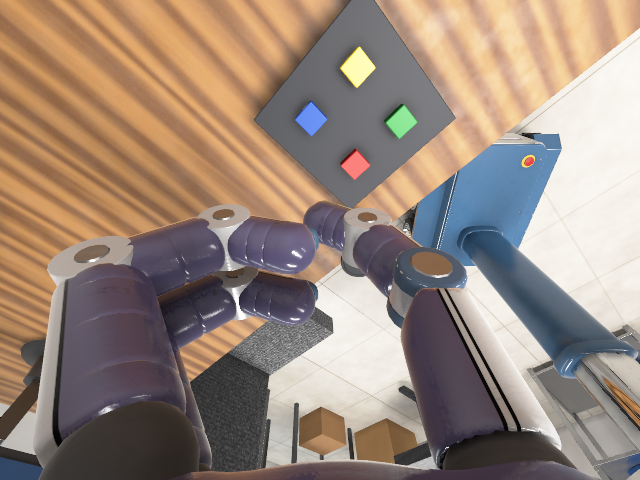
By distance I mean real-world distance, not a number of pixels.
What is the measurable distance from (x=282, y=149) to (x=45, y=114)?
0.413m

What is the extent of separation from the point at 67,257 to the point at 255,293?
0.163 feet

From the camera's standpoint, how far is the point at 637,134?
4.180 ft

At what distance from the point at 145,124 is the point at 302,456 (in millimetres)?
3583

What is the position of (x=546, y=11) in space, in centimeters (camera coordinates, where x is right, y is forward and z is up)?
(34.6, 43.2, 34.9)

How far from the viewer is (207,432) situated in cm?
96.1

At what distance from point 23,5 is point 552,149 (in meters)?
1.509

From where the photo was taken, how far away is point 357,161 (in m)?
0.493

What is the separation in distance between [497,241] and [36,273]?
144.0 centimetres

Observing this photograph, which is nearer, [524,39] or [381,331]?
[524,39]

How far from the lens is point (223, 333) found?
0.815m

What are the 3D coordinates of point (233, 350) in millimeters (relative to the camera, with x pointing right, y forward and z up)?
(-368, 1204, -470)

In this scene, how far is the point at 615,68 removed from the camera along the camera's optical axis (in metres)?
1.131

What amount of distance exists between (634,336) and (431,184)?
2449mm

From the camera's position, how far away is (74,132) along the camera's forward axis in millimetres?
511

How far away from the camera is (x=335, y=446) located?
2.428 m

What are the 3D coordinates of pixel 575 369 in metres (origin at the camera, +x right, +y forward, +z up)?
(0.635, 0.703, -0.322)

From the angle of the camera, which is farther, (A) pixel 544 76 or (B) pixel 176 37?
(A) pixel 544 76

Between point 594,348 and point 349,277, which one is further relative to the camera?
point 349,277

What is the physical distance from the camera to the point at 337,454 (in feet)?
9.946

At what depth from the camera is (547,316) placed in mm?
788

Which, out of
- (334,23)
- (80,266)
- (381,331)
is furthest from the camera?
(381,331)

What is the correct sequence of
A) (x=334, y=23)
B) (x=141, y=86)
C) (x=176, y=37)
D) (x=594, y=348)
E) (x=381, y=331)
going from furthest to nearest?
(x=381, y=331), (x=594, y=348), (x=141, y=86), (x=176, y=37), (x=334, y=23)
